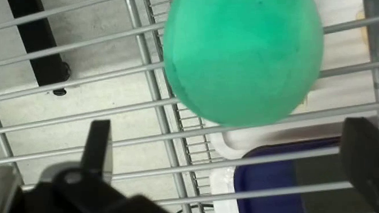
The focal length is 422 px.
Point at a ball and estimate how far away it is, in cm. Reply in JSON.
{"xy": [244, 41], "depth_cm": 15.4}
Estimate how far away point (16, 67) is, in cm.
107.2
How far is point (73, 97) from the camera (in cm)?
106.3
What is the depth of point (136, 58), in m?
1.00
